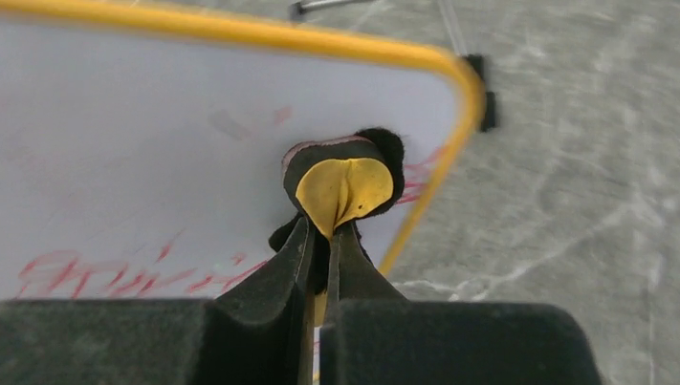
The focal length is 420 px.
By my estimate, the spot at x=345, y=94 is 13.6 centimeters from the camera.
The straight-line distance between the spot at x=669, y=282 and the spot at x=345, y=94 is 33.8 centimeters.
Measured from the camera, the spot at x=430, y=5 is 40.6 centimeters away.
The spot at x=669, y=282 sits 32.6 centimeters from the camera.
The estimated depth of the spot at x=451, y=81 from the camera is 13.7 centimeters.
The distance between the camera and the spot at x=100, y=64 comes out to 12.4 centimeters.
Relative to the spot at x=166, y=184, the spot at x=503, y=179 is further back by 20.6 centimeters.
